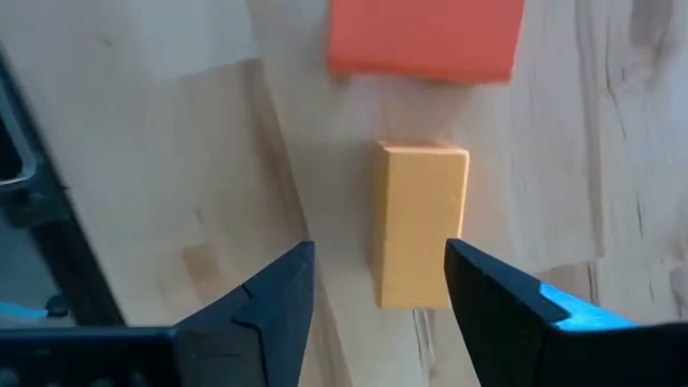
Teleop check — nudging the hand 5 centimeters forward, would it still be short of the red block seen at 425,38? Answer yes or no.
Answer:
No.
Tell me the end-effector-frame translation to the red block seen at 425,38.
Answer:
Right: 1.4 centimeters, up: 6.4 centimeters, forward: 2.6 centimeters.
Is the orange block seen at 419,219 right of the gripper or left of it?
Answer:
Right.
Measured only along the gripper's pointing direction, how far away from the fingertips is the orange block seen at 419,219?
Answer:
1.5 centimeters.
